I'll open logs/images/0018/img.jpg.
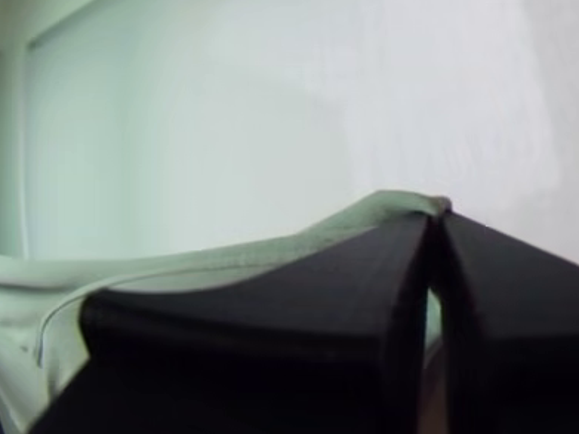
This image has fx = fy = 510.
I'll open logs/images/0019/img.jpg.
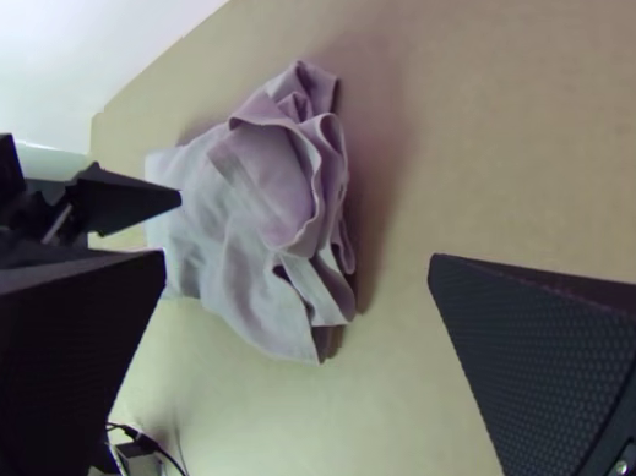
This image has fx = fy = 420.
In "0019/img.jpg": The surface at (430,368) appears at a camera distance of 28 cm.
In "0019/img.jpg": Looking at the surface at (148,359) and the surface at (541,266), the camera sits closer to the surface at (541,266).
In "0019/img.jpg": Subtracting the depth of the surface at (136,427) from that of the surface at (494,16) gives -45 cm.
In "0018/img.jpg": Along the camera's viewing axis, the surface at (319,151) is 71 cm out.
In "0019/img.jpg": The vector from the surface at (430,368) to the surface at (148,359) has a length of 49 cm.
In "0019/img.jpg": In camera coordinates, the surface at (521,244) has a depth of 23 cm.
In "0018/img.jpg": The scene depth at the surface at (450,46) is 60 cm.
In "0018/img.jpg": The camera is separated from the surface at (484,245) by 7 cm.
